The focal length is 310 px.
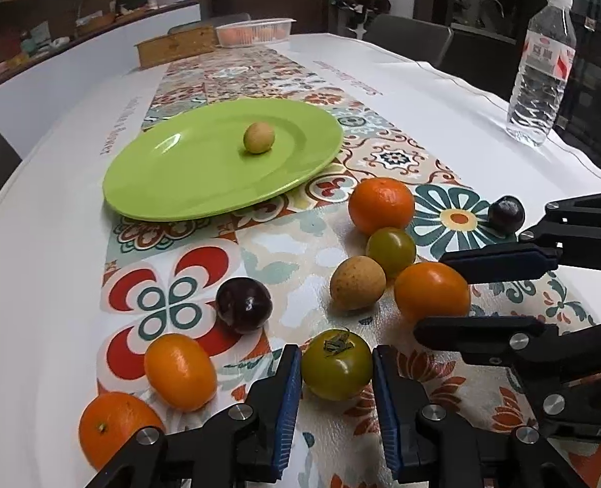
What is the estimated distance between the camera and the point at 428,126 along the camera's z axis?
326mm

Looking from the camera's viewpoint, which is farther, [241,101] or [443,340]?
[241,101]

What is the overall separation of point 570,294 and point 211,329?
226mm

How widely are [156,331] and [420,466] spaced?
0.14 metres

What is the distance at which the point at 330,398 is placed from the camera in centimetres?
10.8

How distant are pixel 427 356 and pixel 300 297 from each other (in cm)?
7.2

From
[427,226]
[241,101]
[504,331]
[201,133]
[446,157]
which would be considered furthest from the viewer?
[241,101]

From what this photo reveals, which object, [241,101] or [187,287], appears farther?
[241,101]

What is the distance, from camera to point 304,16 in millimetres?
1970

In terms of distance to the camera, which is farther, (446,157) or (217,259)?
(446,157)

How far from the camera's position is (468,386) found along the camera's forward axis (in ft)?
0.40

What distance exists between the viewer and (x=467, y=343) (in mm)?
103

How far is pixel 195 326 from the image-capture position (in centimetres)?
15.5

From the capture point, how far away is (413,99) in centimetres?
39.8

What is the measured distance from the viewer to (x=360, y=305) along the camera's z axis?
14.6 cm

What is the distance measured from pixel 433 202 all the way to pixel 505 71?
2.60 m

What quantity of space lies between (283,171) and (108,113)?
48.2 centimetres

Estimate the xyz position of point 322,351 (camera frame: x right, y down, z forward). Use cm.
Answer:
(0.8, 3.9, 11.0)

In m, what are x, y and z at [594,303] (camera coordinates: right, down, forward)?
(0.201, 0.036, 0.142)

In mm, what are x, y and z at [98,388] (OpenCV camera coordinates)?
(-111, 72, 129)

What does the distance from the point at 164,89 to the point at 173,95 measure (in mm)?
72

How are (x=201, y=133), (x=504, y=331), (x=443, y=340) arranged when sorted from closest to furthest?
1. (x=504, y=331)
2. (x=443, y=340)
3. (x=201, y=133)

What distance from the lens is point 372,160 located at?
0.26m
